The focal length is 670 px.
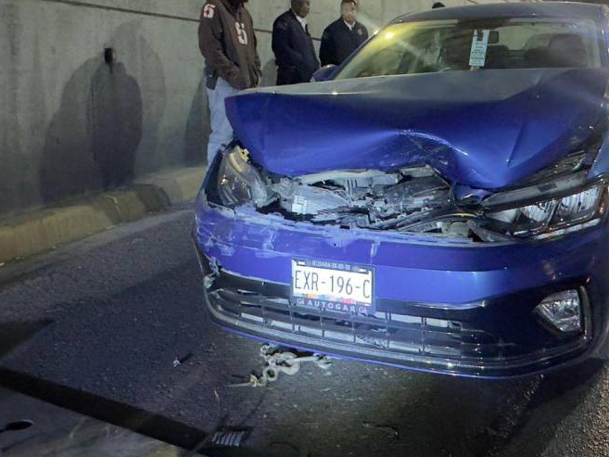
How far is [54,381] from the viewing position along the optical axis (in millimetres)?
2997

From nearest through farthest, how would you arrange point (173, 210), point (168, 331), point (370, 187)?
1. point (370, 187)
2. point (168, 331)
3. point (173, 210)

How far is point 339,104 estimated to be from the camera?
2.78m

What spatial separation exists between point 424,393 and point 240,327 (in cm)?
80

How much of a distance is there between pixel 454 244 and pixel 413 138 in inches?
17.7

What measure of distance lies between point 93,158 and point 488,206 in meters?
4.07

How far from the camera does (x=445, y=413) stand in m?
2.58

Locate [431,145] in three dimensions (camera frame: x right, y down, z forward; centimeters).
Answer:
(47, -31, 244)

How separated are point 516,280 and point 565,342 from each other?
330 mm

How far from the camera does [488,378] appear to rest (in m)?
2.25

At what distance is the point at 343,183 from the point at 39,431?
145cm

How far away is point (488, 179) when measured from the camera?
2.34 m

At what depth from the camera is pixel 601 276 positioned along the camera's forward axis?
230 centimetres

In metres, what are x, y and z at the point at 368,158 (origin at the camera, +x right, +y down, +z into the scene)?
(0.24, -0.26, 2.50)

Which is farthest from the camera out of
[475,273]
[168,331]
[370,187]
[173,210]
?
[173,210]

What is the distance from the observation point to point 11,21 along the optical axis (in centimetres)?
474

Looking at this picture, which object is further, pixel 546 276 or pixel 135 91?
pixel 135 91

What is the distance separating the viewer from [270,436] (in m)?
2.49

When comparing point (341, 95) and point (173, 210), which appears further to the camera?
point (173, 210)

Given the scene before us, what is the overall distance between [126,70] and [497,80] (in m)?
3.81

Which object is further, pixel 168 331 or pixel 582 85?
pixel 168 331

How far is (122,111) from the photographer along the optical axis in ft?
19.4

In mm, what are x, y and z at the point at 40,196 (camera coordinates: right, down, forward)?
(-1911, -233, 5114)
